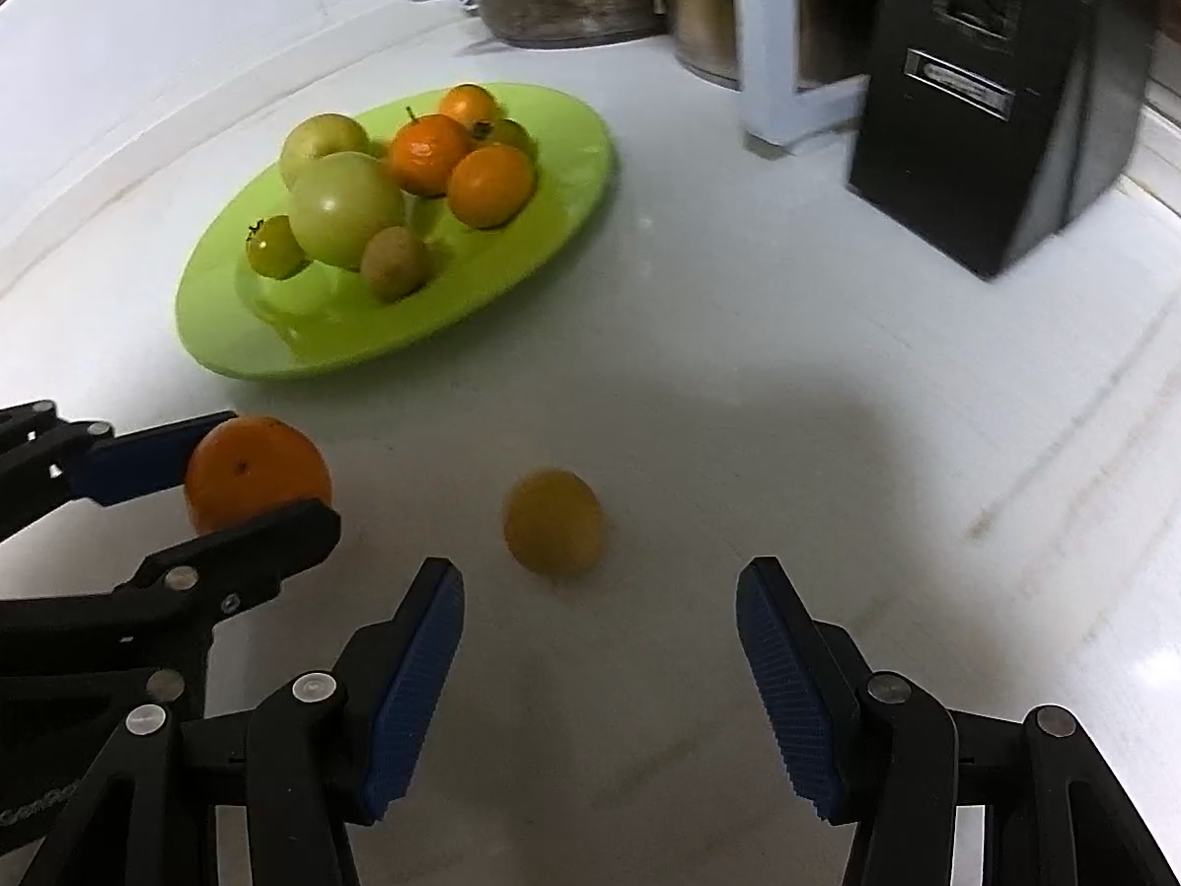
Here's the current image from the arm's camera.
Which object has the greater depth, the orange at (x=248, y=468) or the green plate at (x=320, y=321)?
The green plate.
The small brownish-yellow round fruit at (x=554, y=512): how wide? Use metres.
Roughly 0.024 m.
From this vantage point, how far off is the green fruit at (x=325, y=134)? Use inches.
Roughly 9.8 in.
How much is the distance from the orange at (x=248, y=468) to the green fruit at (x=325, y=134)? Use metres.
Roughly 0.193 m.
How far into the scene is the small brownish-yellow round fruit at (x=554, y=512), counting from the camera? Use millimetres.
Roughly 142 mm.
